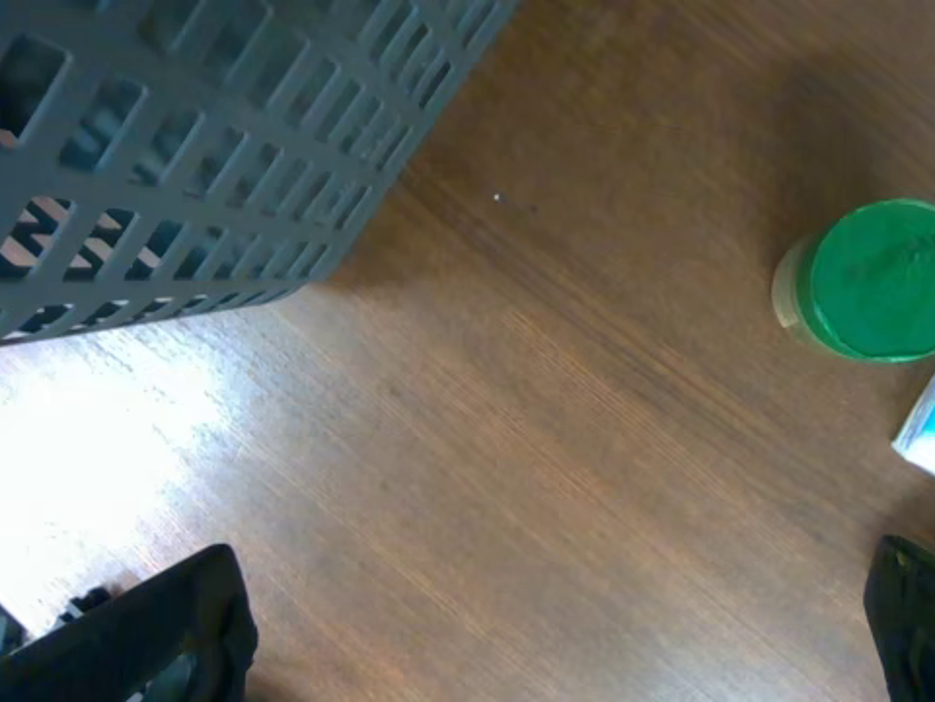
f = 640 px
The left/right displacement of the gray basket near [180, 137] relative to the tool tip is 114mm to the left.
The camera is separated from the gray basket by 188mm.
Moving straight along its axis, the tool tip reaches the level of the green jar after 169mm.
